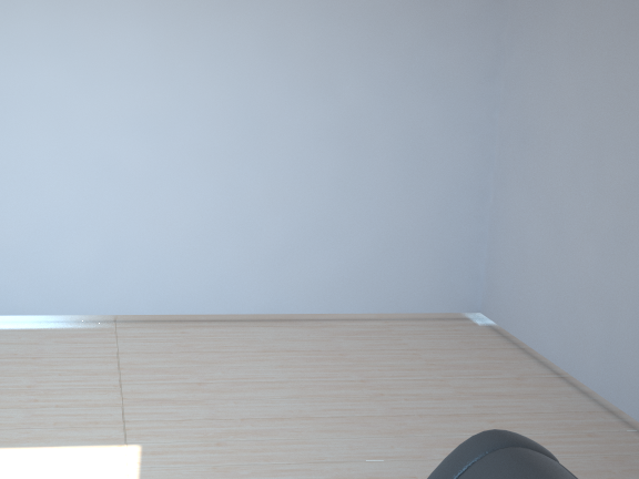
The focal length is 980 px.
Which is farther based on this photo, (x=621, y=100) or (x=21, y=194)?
(x=21, y=194)

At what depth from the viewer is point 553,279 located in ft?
17.7

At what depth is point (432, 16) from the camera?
19.4ft

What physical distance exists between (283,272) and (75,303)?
1270 mm

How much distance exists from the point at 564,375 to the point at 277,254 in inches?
70.9

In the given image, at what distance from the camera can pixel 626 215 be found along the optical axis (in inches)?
186

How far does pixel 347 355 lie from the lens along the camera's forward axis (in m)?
5.45

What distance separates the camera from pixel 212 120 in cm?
574

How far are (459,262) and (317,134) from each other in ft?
4.02

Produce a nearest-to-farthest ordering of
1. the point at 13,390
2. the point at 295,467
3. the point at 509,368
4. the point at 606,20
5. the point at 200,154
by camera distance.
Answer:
the point at 295,467, the point at 13,390, the point at 606,20, the point at 509,368, the point at 200,154

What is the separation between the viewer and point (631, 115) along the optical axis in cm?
469

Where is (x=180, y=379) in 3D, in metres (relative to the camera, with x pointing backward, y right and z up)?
(-4.88, -0.70, -0.70)

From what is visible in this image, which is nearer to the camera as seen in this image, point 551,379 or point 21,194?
point 551,379

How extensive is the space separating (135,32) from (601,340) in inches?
118

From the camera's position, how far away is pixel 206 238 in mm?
5875

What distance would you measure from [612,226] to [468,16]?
178 cm

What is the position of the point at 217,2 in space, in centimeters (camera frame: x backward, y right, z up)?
(-562, -58, 134)

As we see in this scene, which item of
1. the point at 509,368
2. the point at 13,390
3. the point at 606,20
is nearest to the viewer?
the point at 13,390

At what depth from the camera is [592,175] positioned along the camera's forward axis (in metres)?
5.02

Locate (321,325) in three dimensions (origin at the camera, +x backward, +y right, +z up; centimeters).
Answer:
(-602, 1, -53)

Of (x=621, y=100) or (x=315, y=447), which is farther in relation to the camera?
(x=621, y=100)

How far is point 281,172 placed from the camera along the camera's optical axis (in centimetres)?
590

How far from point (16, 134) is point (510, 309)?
3.05 meters
